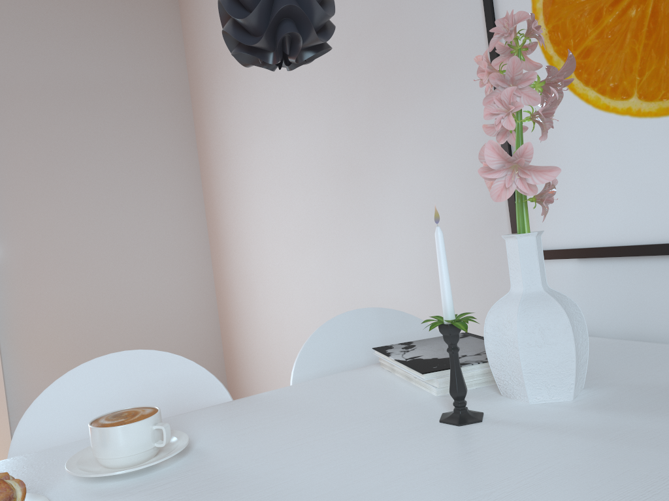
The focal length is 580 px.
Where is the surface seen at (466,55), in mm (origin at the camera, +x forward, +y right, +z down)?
(1443, 371, -472)

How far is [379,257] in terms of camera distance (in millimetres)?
1874

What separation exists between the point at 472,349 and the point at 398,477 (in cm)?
45

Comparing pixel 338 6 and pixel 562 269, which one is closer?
pixel 562 269

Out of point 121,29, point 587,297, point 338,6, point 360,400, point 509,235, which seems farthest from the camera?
point 121,29

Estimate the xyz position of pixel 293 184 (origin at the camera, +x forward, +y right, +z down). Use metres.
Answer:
(2.35, -0.10, -0.24)

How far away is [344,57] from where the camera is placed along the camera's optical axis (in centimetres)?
192

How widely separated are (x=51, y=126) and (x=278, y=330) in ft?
5.24

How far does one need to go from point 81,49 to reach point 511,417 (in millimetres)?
3032

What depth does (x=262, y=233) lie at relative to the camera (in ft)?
8.77

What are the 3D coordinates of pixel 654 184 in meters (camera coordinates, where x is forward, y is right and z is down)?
(1.06, 0.62, -0.11)

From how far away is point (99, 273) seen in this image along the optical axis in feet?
10.0

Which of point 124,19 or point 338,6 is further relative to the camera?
point 124,19

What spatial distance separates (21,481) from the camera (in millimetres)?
661

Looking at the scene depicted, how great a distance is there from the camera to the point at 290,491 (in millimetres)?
630

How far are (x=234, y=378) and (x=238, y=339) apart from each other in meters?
0.26

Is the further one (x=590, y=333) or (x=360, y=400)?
(x=590, y=333)

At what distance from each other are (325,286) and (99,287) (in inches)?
57.1

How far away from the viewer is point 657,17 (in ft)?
3.36

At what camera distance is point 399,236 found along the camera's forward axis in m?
1.77

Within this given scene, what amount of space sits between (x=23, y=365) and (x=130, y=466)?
96.8 inches

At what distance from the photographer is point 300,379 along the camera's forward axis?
121 centimetres

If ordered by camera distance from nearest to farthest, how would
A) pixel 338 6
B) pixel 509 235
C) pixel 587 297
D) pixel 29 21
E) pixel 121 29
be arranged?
pixel 509 235, pixel 587 297, pixel 338 6, pixel 29 21, pixel 121 29
